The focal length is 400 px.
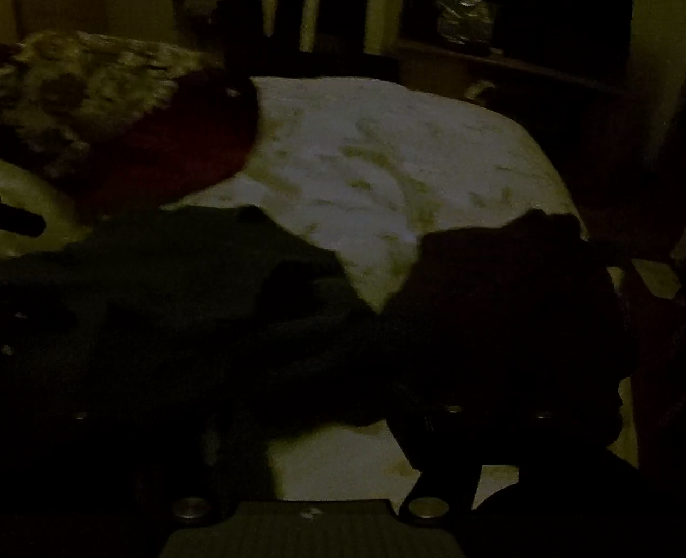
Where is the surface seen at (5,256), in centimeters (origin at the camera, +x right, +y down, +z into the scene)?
(-39.5, -3.1, 35.1)

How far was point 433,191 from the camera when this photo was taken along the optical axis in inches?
22.27

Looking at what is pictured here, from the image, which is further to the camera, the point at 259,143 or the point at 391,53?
the point at 391,53

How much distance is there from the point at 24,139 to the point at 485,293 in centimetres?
65.0

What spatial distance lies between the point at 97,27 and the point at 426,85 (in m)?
2.10

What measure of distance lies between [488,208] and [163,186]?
1.650 ft

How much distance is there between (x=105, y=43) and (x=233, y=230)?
1.633 feet

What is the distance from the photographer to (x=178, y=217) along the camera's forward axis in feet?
1.63

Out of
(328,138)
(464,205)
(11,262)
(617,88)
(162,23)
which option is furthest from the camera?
(162,23)

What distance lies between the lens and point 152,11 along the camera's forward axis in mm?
1818

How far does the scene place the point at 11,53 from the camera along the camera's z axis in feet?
1.28

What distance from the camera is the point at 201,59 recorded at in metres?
0.62

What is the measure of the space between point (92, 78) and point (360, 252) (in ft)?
1.81

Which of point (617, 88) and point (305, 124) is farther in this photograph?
point (617, 88)

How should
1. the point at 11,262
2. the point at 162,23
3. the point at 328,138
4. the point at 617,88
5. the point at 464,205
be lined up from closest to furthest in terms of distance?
the point at 11,262 → the point at 464,205 → the point at 328,138 → the point at 617,88 → the point at 162,23

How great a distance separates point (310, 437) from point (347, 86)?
947mm

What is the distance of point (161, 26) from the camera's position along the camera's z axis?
1.86 metres

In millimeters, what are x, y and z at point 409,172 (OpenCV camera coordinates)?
(106, -167, 613)

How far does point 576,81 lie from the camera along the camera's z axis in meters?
1.43

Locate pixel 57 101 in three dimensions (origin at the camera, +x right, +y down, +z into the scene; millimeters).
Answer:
(-434, -283, 463)

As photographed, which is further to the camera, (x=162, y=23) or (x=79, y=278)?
(x=162, y=23)

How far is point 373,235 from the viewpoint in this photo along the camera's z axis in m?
0.48

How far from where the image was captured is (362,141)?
741 millimetres
